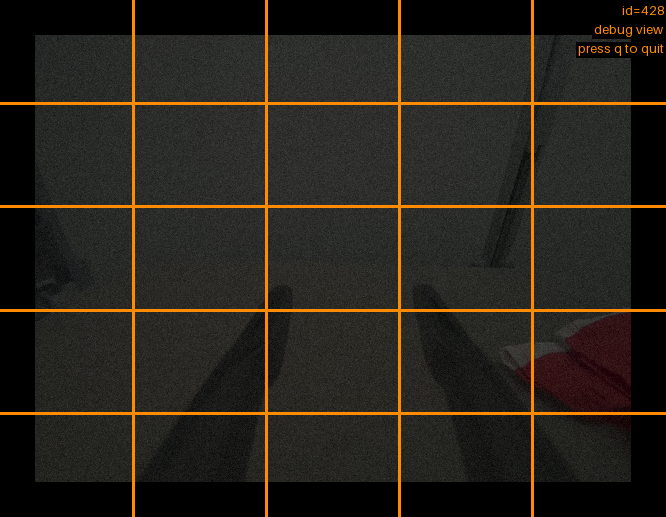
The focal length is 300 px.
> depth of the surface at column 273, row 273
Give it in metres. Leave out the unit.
0.394
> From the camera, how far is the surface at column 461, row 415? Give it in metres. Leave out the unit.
0.064
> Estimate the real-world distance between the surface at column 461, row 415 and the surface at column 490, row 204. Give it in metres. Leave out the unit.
0.681
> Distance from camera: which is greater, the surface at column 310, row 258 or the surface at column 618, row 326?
surface at column 310, row 258
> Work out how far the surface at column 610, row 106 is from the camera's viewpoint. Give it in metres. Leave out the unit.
0.544
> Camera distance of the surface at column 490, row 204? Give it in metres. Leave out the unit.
0.648
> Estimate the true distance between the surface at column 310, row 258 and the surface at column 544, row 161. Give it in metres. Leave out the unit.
0.543
